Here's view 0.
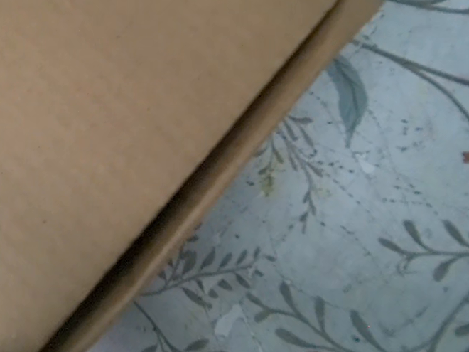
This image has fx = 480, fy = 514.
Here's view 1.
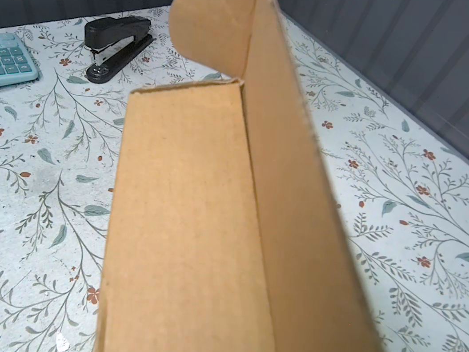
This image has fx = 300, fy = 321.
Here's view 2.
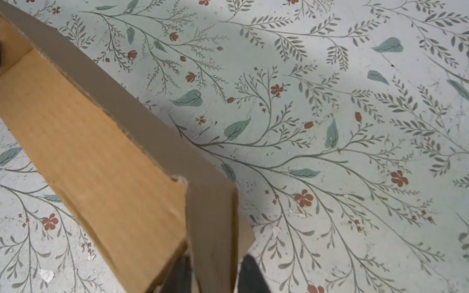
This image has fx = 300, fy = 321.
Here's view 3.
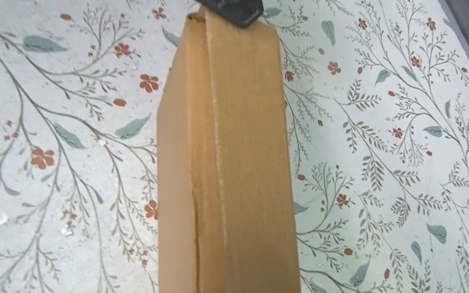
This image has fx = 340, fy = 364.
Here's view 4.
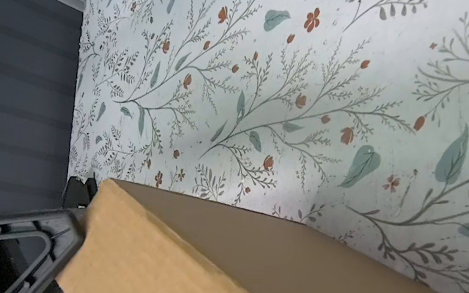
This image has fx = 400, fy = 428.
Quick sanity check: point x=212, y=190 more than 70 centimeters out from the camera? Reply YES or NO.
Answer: NO
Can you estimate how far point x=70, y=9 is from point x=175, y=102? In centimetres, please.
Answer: About 43.1 centimeters apart.
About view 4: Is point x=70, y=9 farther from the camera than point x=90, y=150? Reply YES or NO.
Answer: YES
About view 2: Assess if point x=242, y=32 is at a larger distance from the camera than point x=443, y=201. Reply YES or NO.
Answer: YES
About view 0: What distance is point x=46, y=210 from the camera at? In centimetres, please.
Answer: Estimated at 9.3 centimeters.
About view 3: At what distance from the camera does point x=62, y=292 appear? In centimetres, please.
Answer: I'd estimate 28.4 centimeters.
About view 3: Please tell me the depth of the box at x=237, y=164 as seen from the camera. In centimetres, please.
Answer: Depth: 15.7 centimeters.
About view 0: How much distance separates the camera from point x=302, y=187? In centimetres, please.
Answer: Around 15.7 centimeters.
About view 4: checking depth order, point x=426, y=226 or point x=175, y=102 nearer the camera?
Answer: I'd say point x=426, y=226.
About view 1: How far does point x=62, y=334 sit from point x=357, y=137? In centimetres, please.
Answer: It's about 44.4 centimeters.
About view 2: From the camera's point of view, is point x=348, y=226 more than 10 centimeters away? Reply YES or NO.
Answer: YES
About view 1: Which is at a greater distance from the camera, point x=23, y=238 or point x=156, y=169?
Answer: The farther one is point x=23, y=238.
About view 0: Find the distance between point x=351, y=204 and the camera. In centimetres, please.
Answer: Its depth is about 15.9 centimeters.
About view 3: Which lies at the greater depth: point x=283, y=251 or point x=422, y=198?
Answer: That's point x=422, y=198.
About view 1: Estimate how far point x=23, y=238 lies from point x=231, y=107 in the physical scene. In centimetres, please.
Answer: Close to 26.6 centimeters.
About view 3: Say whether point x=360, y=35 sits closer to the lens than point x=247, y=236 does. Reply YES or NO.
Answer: NO
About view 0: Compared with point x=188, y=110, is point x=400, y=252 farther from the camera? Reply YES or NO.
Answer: YES
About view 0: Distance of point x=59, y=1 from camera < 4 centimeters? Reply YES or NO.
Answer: NO
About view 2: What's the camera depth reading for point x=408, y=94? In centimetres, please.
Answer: I'd say 31.4 centimeters.
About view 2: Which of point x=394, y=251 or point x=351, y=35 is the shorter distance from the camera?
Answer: Point x=394, y=251 is closer.
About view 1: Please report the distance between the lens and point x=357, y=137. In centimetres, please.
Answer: It's 47.9 centimeters away.
